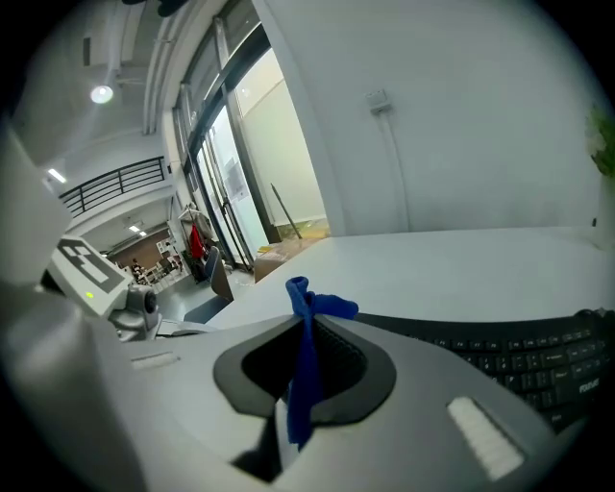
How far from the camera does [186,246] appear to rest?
224.1 centimetres

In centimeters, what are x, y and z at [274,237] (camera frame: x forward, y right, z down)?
(158.0, -39.3, -5.9)

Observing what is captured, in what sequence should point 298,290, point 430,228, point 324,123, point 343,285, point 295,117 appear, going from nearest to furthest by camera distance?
1. point 298,290
2. point 343,285
3. point 430,228
4. point 324,123
5. point 295,117

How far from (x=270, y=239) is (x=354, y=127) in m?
1.312

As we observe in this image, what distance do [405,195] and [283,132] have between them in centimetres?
105.7

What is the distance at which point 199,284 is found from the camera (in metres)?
2.556

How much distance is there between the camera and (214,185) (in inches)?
74.25

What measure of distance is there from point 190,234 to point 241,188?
149.1 cm

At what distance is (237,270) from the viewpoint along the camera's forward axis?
2.629 metres

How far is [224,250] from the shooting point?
255.0cm

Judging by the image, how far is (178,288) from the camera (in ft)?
8.724

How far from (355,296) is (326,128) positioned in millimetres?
689

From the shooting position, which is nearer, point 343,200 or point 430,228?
point 430,228

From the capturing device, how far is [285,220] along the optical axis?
55.77 inches

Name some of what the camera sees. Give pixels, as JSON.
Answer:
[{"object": "round ceiling lamp", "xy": [101, 92]}, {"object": "railing", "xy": [121, 181]}]

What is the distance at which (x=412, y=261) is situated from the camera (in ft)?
0.952

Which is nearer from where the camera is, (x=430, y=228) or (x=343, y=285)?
(x=343, y=285)

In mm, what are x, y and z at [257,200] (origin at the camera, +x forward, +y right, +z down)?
(1440, -553, -449)
